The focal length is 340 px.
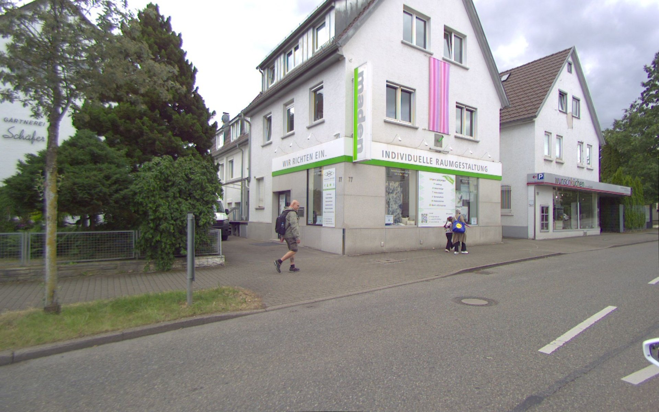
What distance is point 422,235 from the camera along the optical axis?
1365 cm

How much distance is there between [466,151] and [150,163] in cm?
1287

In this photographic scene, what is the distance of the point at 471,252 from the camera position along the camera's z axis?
1205cm

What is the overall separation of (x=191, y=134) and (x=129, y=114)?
1.78 m

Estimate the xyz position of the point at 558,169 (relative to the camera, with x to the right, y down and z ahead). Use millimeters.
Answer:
(13963, -2331, 20858)

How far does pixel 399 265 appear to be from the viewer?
31.1 feet

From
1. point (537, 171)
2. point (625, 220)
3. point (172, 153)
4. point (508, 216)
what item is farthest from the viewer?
point (625, 220)

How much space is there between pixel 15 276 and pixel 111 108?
15.7 feet

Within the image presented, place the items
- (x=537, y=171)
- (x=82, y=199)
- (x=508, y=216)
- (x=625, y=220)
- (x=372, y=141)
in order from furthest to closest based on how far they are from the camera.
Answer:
(x=625, y=220)
(x=508, y=216)
(x=537, y=171)
(x=372, y=141)
(x=82, y=199)

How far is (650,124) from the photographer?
32.5m

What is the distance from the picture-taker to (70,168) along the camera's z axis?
7372 mm

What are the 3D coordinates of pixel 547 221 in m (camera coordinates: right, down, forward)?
(12.75, 0.74, 19.95)

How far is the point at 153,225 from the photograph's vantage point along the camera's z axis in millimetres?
8279

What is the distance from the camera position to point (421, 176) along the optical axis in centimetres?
1366

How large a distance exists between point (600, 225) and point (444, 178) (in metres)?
21.6

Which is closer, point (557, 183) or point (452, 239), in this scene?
point (452, 239)

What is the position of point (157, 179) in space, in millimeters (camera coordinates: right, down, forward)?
(-4383, -713, 8504)

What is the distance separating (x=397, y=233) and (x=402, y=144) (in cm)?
332

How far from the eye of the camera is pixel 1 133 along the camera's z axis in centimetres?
1399

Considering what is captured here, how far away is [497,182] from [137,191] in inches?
616

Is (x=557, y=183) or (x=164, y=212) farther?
(x=557, y=183)

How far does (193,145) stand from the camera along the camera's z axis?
12.2 metres
